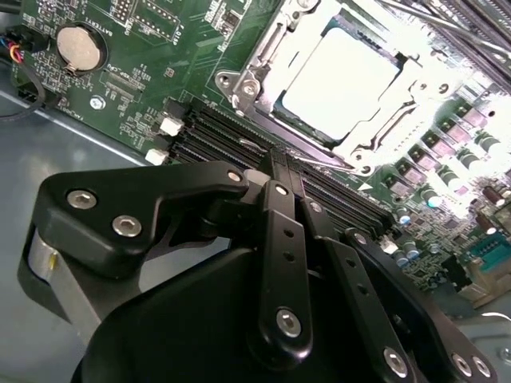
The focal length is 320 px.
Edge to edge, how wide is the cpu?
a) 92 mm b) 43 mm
b
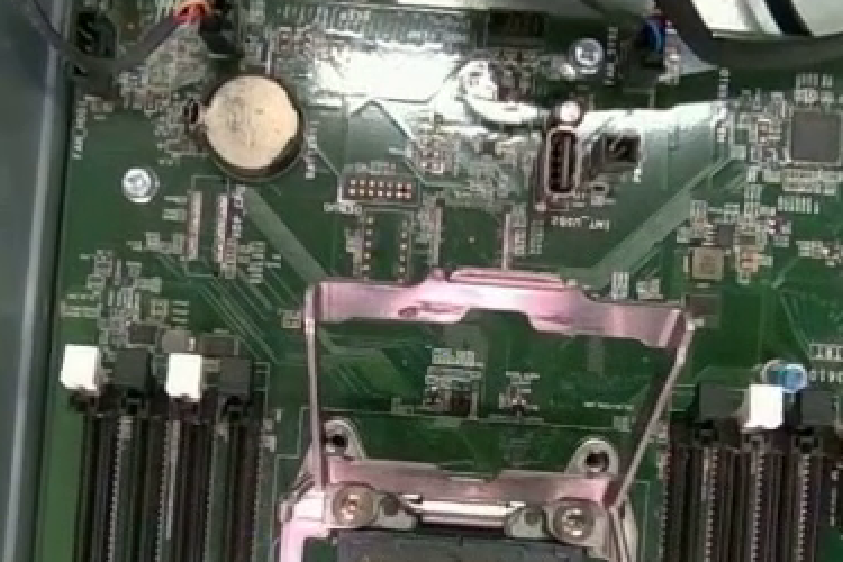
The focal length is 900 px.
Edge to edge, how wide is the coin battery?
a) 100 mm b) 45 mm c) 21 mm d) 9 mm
c
